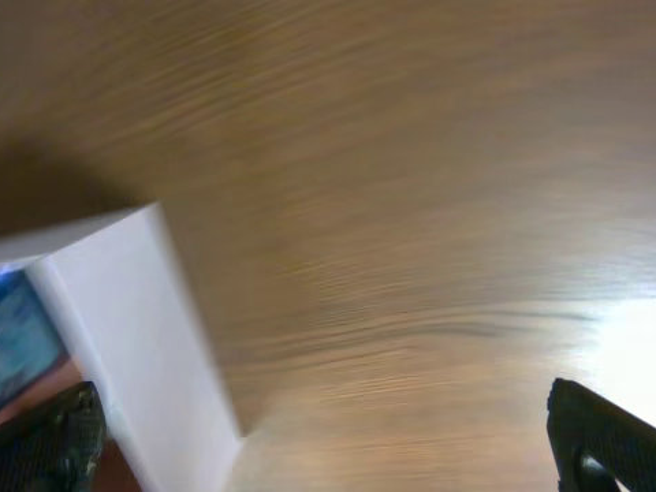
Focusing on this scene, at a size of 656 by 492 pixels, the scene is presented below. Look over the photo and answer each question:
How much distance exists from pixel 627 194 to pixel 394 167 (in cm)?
11.7

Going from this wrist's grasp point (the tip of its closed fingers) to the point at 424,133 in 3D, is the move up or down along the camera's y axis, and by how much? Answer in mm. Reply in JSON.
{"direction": "up", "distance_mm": 93}

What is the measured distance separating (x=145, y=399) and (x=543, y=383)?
23.2cm

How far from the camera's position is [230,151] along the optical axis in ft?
0.832

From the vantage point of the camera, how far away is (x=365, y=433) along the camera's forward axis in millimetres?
308

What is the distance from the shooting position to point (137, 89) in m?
0.251

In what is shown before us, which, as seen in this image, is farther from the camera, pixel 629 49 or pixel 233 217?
pixel 233 217

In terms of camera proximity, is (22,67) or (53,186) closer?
(22,67)

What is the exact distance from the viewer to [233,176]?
0.259 m

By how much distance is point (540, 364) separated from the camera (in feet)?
0.871

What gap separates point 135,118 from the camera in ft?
0.843

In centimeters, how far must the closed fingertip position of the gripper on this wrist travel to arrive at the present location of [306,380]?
21.4

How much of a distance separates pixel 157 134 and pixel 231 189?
54mm

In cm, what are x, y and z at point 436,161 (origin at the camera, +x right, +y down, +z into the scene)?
(5.7, -4.4, 23.5)

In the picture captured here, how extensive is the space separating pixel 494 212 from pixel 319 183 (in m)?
0.096

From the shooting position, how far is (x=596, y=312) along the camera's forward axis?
24.9 centimetres

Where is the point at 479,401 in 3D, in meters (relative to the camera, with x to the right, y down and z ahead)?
(0.095, 0.098, 0.282)

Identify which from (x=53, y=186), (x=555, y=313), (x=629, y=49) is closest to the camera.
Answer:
(x=629, y=49)

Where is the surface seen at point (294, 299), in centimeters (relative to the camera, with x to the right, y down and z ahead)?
(-2.1, 3.4, 28.0)

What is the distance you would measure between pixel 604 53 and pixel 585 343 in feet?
0.506

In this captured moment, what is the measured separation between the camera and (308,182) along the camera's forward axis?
25.2cm

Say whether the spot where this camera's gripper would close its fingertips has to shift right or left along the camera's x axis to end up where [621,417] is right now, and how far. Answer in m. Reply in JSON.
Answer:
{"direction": "right", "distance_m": 0.052}

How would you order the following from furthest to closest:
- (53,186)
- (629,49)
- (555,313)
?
(53,186) > (555,313) > (629,49)

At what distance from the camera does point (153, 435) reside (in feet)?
0.795

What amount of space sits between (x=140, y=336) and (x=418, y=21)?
0.726 feet

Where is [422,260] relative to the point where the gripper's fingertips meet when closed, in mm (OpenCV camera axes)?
(57, -26, 161)
